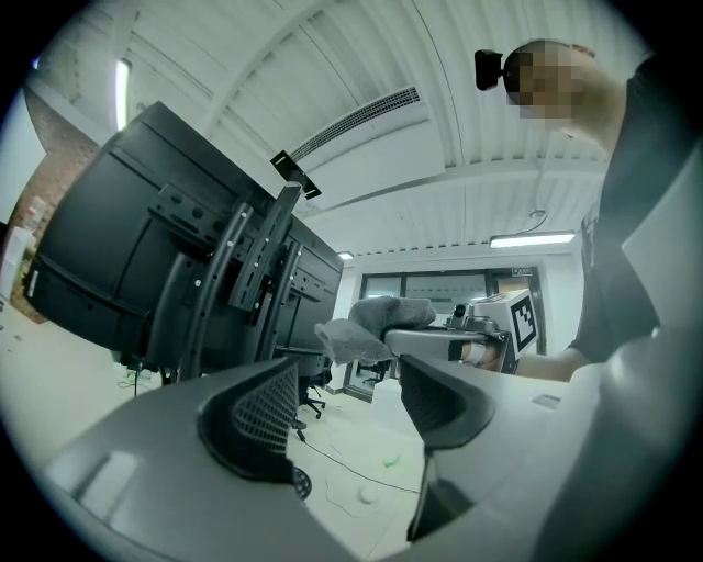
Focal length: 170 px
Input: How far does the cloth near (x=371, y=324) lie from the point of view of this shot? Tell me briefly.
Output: Looks like 15.1 cm.
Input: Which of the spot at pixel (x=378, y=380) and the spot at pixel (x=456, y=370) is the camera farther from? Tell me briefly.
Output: The spot at pixel (x=378, y=380), it's more distant.
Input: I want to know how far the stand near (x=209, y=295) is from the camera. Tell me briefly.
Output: Maybe 32.2 cm.
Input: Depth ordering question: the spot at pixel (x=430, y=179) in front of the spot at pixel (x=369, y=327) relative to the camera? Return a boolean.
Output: false
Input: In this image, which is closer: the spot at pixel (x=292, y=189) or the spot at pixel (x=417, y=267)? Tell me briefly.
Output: That's the spot at pixel (x=292, y=189).
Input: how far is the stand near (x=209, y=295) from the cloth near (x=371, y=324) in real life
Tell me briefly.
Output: Estimated: 39.4 cm.
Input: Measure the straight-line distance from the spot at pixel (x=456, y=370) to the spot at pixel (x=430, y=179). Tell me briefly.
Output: Around 194.5 cm, point to point.
